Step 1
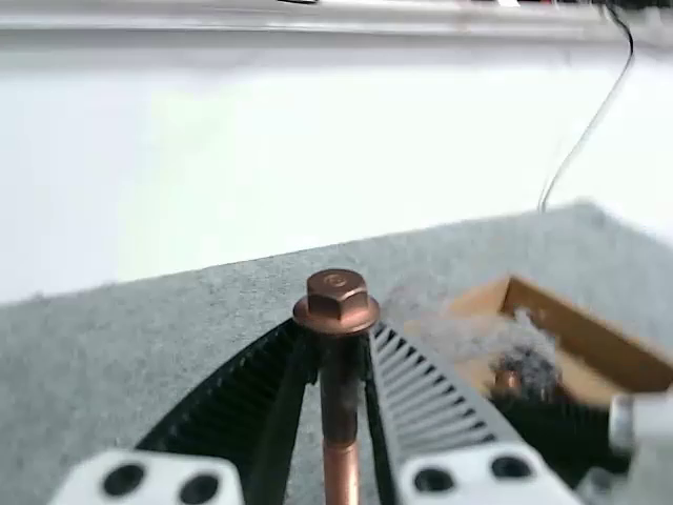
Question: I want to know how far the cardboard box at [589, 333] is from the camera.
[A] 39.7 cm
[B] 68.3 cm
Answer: [A]

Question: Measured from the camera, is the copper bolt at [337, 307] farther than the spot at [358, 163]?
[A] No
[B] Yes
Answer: [A]

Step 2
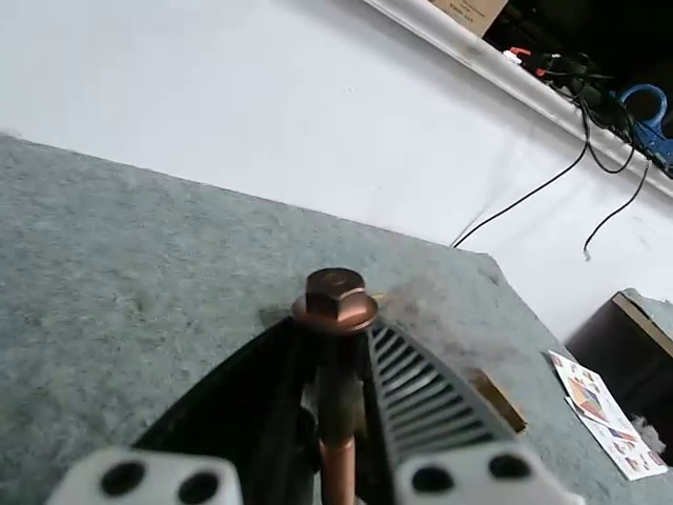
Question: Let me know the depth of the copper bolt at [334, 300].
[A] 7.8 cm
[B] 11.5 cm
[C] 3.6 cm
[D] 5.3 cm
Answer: [B]

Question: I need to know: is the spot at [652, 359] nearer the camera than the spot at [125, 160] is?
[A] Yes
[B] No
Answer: [B]

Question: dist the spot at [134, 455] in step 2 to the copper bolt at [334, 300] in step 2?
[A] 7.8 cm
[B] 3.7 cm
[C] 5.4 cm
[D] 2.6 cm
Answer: [C]

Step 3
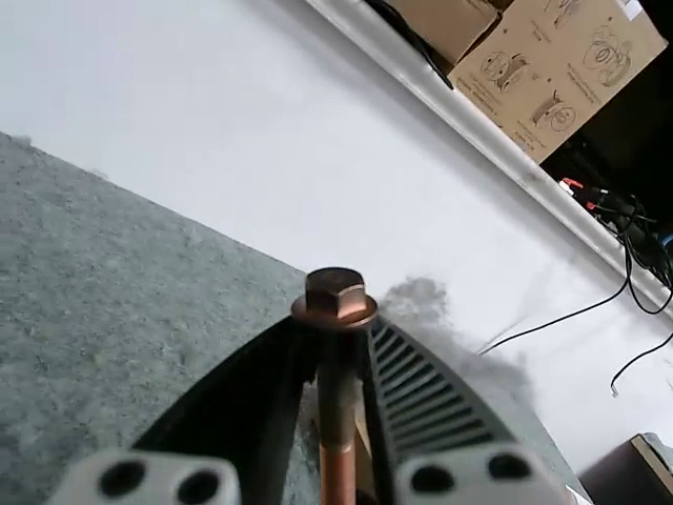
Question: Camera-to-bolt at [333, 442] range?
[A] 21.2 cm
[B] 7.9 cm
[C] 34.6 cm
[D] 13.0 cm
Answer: [D]

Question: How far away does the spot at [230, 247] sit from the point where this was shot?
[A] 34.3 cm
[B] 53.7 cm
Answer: [B]

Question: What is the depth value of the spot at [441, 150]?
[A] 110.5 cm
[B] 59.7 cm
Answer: [B]

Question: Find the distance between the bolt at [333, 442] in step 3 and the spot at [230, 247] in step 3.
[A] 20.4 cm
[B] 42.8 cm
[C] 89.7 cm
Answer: [B]

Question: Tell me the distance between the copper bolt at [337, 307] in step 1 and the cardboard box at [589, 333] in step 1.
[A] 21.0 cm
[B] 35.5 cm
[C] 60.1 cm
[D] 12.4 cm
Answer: [B]

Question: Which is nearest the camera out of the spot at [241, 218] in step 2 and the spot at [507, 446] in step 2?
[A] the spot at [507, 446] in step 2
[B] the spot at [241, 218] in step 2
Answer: [A]

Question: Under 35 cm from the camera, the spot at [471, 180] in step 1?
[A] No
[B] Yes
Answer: [A]

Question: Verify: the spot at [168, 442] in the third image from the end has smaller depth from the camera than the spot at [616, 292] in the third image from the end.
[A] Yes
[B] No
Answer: [A]

